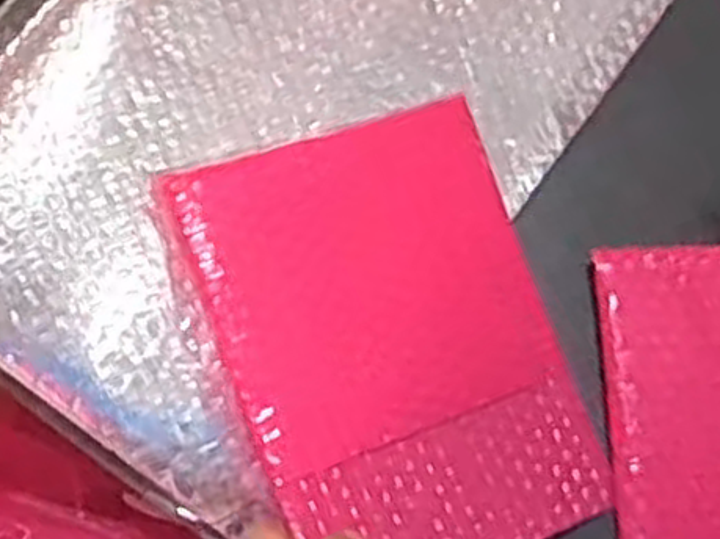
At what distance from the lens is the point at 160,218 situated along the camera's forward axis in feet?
2.102

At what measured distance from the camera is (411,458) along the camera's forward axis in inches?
25.65

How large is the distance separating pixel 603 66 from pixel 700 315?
0.566ft

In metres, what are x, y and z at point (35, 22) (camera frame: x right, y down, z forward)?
(-0.181, -0.137, 0.618)

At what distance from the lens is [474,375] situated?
2.242ft

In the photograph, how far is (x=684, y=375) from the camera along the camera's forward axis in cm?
70.0

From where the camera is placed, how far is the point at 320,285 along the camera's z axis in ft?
2.152

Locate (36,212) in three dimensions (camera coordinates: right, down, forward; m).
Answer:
(-0.179, -0.032, 0.614)

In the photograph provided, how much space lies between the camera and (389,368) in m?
0.663

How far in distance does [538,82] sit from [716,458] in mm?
255

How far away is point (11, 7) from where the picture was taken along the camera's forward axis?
618 millimetres

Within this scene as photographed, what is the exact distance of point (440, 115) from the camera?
69.6cm

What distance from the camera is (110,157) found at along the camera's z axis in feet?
2.064

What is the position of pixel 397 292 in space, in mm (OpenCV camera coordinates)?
(21, 13, 676)
